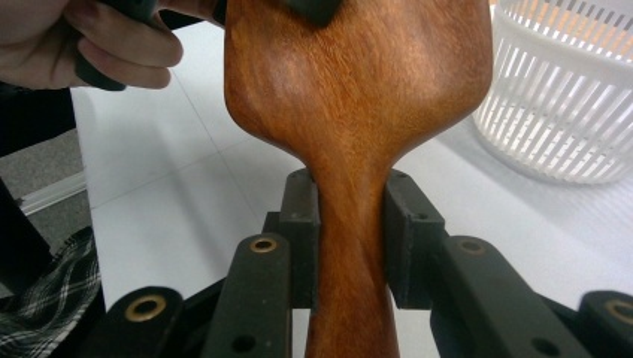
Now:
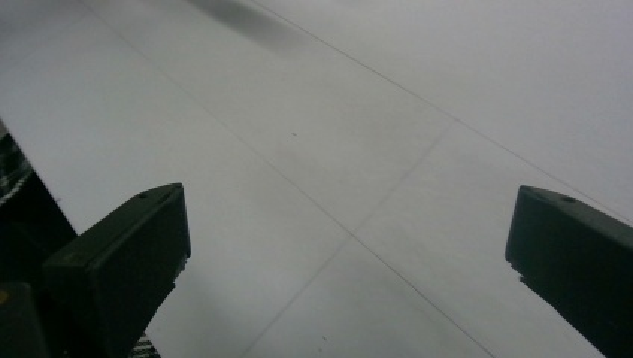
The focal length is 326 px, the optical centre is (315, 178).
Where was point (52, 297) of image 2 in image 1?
on the gripper
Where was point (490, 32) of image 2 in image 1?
out of view
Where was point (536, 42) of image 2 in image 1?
out of view
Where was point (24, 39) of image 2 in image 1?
[145, 163]
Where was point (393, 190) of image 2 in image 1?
out of view
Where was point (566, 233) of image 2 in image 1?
on the gripper
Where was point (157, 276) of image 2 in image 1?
on the gripper
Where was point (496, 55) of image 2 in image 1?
out of view
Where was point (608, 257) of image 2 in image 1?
on the gripper
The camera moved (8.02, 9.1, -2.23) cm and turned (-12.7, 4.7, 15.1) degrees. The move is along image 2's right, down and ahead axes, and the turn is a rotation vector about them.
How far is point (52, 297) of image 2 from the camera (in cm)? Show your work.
In image 1: it moves with the camera, so can't triangulate
Depth ≈ 5.6 cm
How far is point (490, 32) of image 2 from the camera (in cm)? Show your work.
In image 1: out of view, so can't triangulate
Depth ≈ 21.6 cm
